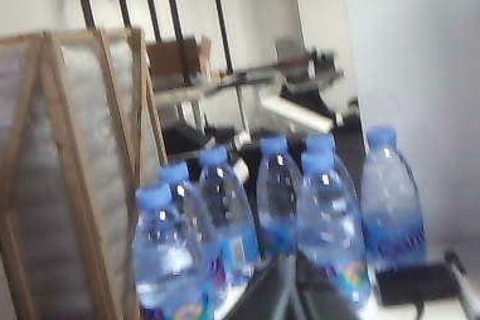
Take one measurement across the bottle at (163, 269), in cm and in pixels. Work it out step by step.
Actual span ≈ 6.1 cm
Edges: (134, 275), (200, 263)
Span in the image = √((200 - 134)² + (275 - 263)²) = 67 px
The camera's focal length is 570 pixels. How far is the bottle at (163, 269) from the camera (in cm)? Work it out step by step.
Distance = focal length · actual span / span in the image = 570 · 6.1 / 67 = 51.9 cm
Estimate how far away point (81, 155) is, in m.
1.861
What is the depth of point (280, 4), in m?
5.029
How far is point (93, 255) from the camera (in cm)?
186.2
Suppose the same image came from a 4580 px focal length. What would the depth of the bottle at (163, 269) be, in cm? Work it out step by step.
Distance = focal length · actual span / span in the image = 4580 · 6.1 / 67 = 417.0 cm
